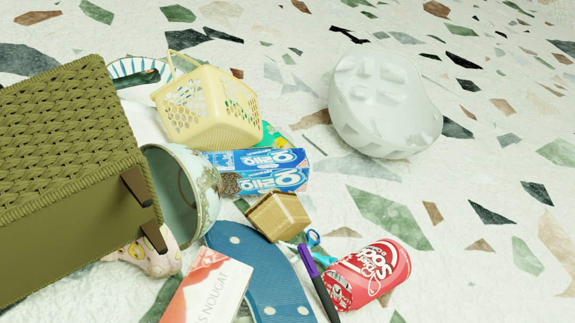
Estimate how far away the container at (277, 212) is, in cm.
77.0
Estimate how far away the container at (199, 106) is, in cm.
85.8
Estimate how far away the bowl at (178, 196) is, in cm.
72.3
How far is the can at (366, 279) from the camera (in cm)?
74.0
